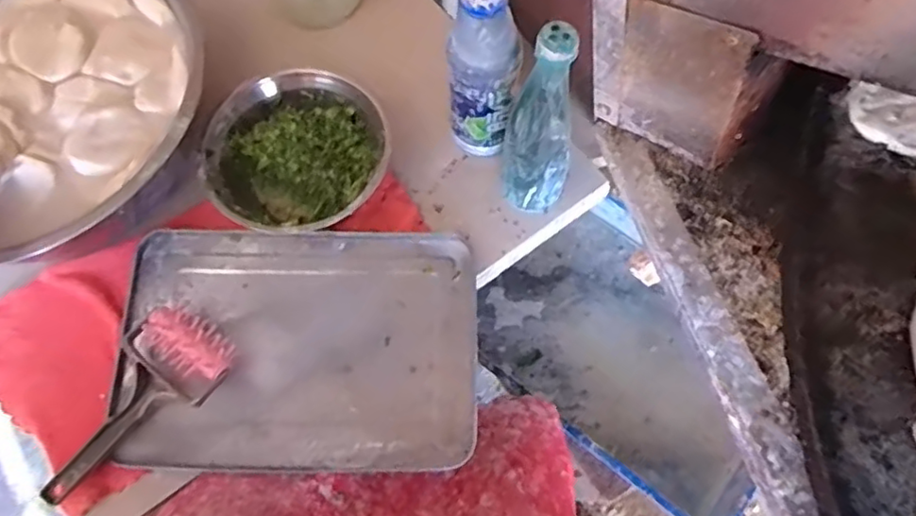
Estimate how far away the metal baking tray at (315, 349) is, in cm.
59.9
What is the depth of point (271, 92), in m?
0.608
